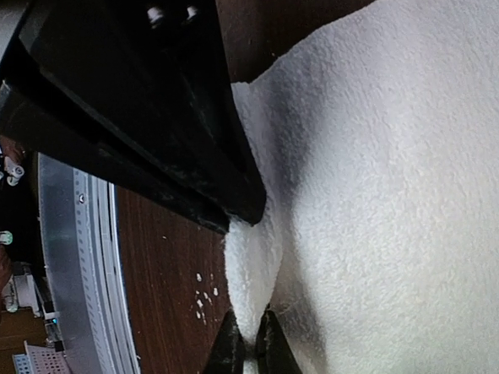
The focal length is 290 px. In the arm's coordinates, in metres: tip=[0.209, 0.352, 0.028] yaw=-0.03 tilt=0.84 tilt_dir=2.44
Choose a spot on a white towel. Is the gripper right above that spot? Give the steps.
White towel: at (378, 253)
Going straight down, the gripper lands at: (275, 310)
Error right in the image ≈ 0.040 m
Error up in the image ≈ 0.027 m
Image right, in the arm's axes = (cos(yaw), sin(yaw)) = (cos(-0.03), sin(-0.03)) = (1.000, -0.030)
Image up, in the arm's axes = (-sin(yaw), cos(yaw)) = (0.030, 1.000)
Move = error right × image right + error up × image up = 0.040 × (1.000, -0.030) + 0.027 × (0.030, 1.000) = (0.041, 0.026) m
New position = tip + move = (0.209, 0.352) + (0.041, 0.026) = (0.250, 0.378) m
Length of the move = √(0.041² + 0.026²) = 0.049 m
Lined up (within 0.02 m)? 0.049 ≥ 0.02, so no
